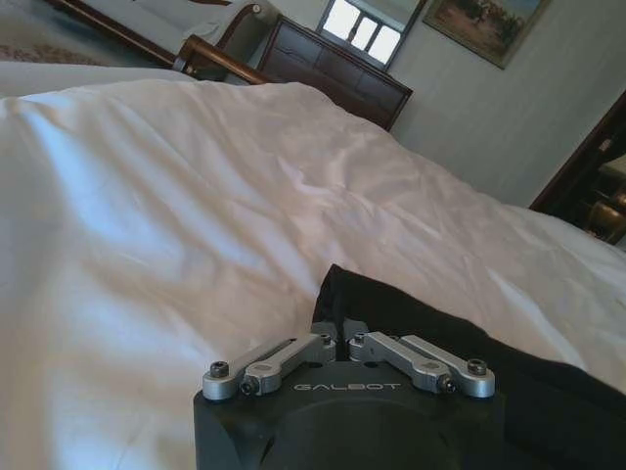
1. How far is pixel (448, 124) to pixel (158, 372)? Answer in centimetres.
Roughly 361.7 cm.
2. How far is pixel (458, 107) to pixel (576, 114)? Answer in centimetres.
Roughly 98.5 cm.
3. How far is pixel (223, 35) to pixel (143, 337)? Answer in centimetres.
Roughly 292.2 cm.
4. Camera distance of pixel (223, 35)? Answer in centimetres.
I'd say 265.9 cm.
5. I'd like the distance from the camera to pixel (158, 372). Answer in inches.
Pixel (158, 372) sits about 7.2 in away.
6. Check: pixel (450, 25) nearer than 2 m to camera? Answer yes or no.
No.
